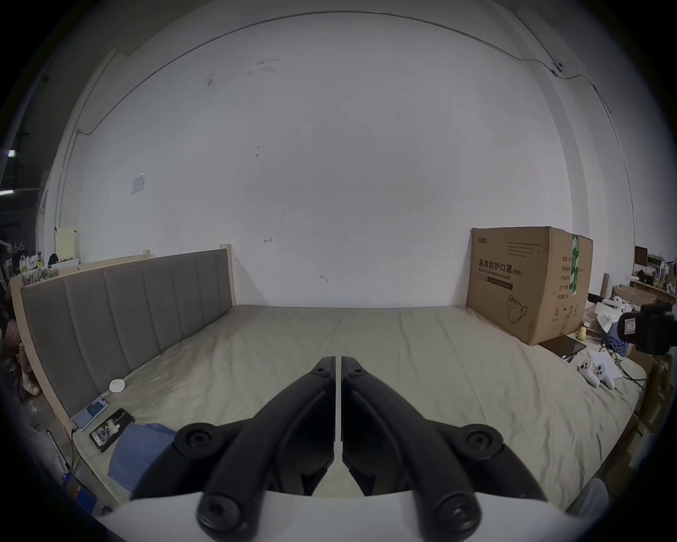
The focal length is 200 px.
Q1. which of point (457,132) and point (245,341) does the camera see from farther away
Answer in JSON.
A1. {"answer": "point (457,132)"}

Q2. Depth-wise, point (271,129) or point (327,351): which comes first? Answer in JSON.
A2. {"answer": "point (327,351)"}

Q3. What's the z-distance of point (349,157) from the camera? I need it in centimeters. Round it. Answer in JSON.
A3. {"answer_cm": 103}

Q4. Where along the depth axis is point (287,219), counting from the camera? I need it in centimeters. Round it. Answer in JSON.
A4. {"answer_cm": 111}

